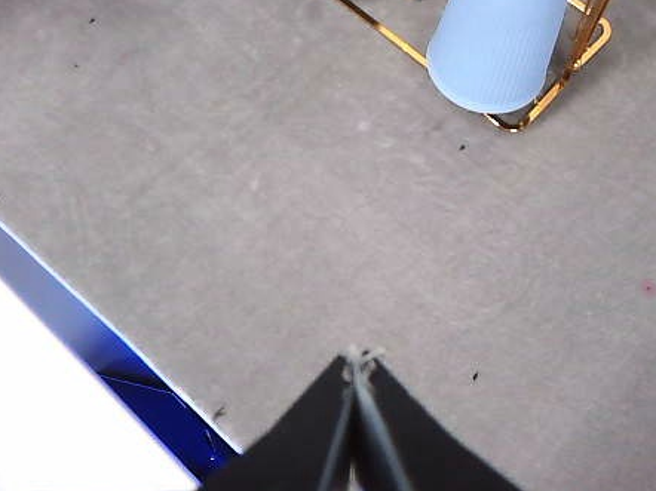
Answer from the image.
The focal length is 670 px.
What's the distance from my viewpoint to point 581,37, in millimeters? Its depth is about 455 mm.
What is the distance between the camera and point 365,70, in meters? Approximately 0.504 m.
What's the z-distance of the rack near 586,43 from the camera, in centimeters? I'd say 46.0 cm.
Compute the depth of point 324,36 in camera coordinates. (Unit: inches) 20.3 in, roughly.
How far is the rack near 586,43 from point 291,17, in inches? I'd say 8.7 in.
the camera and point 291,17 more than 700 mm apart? no
